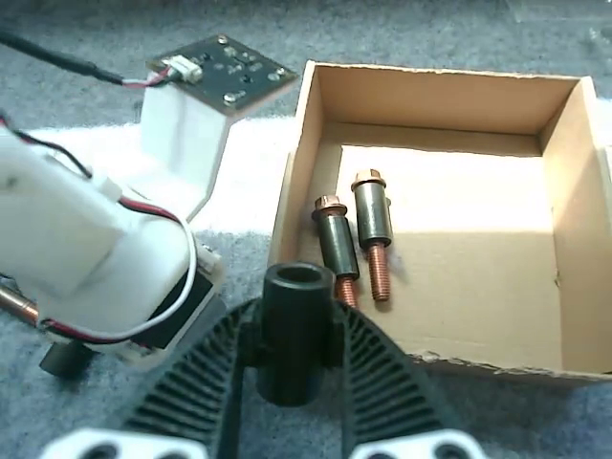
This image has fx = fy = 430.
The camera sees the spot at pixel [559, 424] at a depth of 8.0 inches.
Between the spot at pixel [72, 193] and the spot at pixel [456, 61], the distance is 10.6 inches.
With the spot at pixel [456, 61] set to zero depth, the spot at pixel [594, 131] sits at -3.6 inches.
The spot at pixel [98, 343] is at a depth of 5.7 inches.
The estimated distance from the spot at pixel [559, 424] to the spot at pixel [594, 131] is 5.6 inches.
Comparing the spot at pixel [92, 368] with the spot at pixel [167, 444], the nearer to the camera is the spot at pixel [167, 444].
